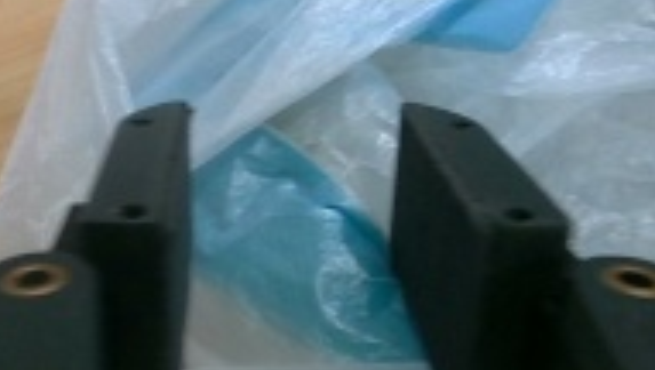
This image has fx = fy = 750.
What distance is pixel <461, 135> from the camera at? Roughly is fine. About 4 in.
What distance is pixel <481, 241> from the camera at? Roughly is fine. About 3 in.
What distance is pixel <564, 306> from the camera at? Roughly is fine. About 3 in.
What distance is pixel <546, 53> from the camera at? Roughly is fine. About 6 in.
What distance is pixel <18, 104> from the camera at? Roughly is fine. About 14 in.
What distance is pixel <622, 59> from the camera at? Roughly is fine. About 6 in.
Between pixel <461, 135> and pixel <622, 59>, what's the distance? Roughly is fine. About 3 in.
